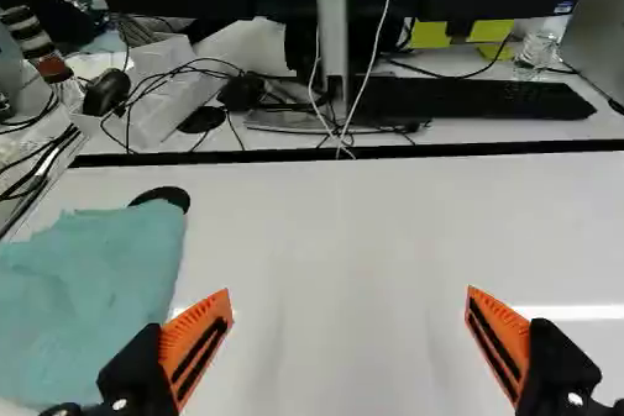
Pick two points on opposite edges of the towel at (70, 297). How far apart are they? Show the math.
Real size: about 23.6 cm
Edges: (36, 409), (98, 210)
Size in pixels = sqrt((98 - 36)^2 + (409 - 210)^2) = 208 px
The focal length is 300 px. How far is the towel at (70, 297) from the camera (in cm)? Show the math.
Depth = focal length * real size / size in pixels = 300 * 23.6 / 208 = 34.0 cm
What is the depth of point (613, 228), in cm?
38.9
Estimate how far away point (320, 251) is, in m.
0.37
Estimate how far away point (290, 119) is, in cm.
52.7
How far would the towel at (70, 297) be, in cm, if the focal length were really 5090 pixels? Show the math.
Depth = focal length * real size / size in pixels = 5090 * 23.6 / 208 = 577.5 cm
